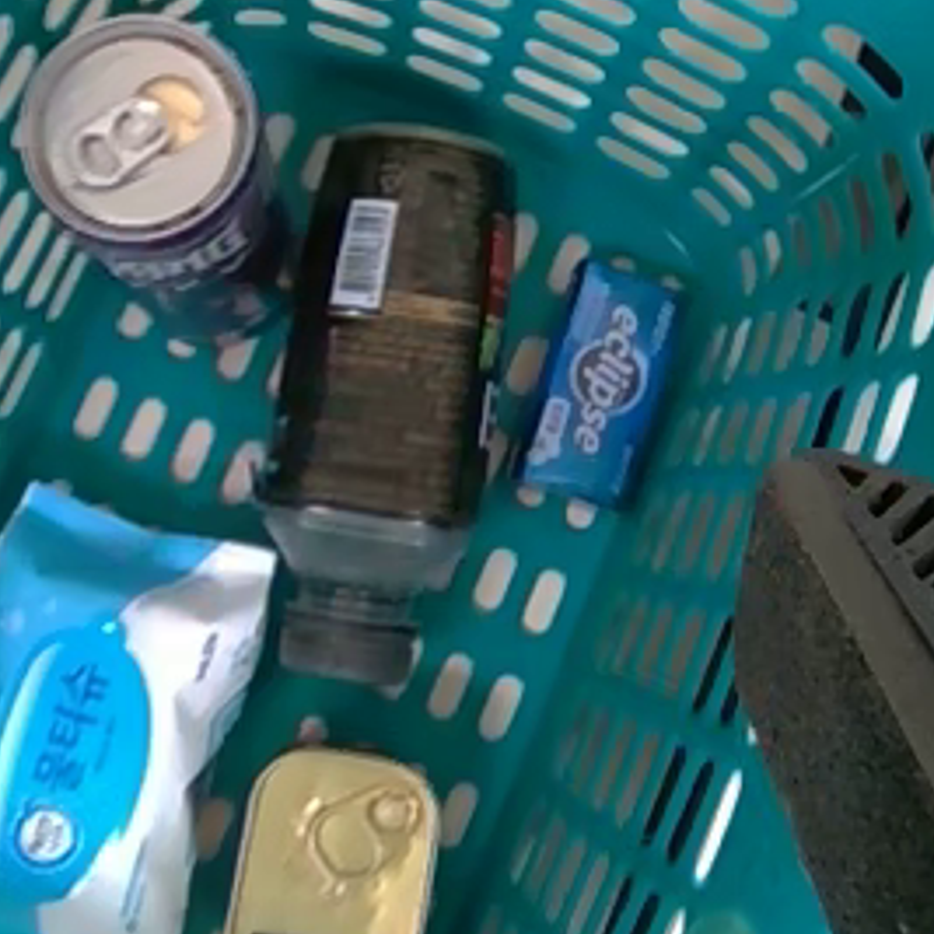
Q: Would light from a torch held at the small blue packet at [596, 407] have to travel right or left across the picture to reach the blue-white wipes pack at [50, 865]?
A: left
Q: To bring the blue-white wipes pack horizontally closer to the small blue packet at [596, 407], is moving it leftward in the image the wrong way?
A: yes
